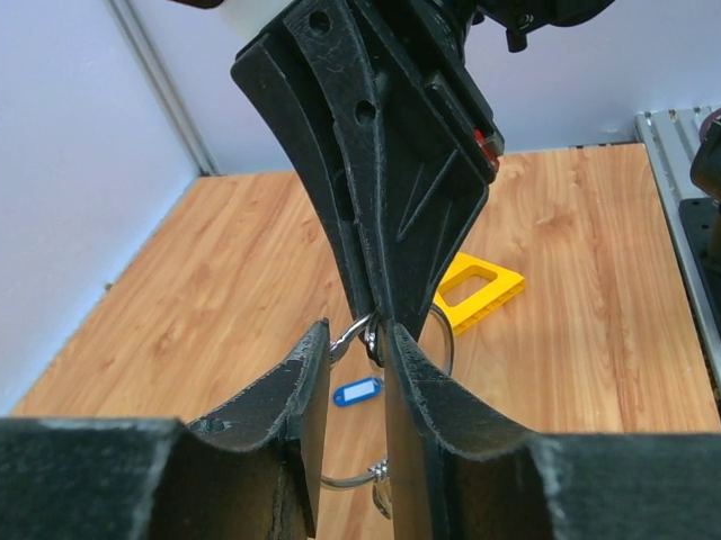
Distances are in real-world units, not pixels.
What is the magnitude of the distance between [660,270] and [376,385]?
30.4 centimetres

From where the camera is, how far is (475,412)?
0.272ft

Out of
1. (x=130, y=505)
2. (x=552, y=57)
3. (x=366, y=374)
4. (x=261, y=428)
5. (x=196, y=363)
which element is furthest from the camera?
(x=552, y=57)

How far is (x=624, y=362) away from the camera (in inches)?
16.47

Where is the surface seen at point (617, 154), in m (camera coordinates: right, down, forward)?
(0.336, -0.150, 0.631)

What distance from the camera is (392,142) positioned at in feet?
0.59

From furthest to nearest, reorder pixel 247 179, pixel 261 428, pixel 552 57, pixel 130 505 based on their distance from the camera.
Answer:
pixel 247 179 > pixel 552 57 > pixel 261 428 > pixel 130 505

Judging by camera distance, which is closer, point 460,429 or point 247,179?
point 460,429

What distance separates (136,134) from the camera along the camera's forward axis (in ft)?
2.54

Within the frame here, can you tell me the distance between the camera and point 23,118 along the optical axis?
602 mm

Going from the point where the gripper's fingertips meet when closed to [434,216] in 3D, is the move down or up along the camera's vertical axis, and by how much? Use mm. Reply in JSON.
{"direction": "up", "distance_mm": 40}

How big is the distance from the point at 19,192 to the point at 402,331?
64.2 cm

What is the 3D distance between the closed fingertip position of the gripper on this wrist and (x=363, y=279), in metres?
0.03

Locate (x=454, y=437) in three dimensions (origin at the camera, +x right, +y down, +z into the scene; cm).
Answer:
(1.3, 2.4, 7.0)

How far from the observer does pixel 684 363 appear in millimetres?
404

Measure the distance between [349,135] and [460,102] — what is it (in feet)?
0.17

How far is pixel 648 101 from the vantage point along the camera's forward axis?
2.210ft

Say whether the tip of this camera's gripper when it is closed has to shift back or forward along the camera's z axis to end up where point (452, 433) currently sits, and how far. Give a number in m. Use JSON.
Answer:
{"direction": "back", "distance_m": 0.078}

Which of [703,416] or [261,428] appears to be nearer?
[261,428]

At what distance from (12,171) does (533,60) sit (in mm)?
687

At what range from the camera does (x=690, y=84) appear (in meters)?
0.65

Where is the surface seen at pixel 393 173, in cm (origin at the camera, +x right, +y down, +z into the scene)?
(1.2, -3.5, 17.9)

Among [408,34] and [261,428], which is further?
[408,34]

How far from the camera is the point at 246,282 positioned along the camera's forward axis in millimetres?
627

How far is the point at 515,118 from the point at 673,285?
367mm

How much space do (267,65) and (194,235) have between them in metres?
0.61

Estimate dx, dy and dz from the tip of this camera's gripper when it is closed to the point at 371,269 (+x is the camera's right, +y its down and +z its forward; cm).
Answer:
(0.5, -1.9, 2.1)
